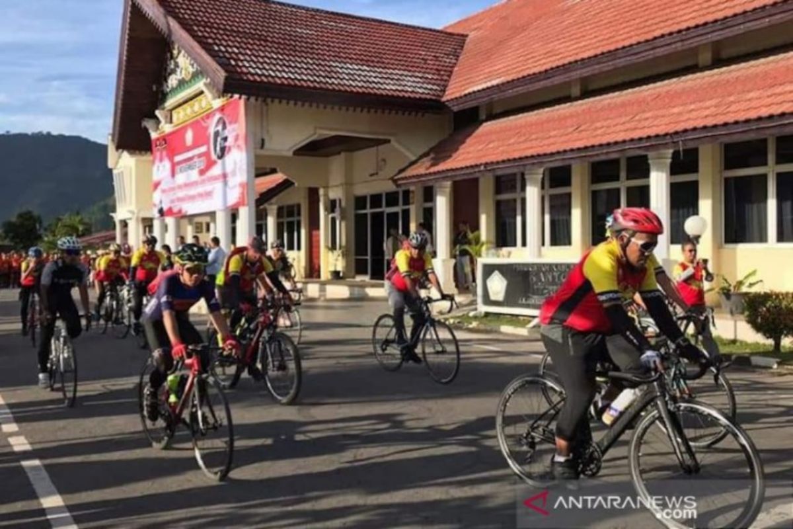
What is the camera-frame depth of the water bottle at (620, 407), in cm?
499.6
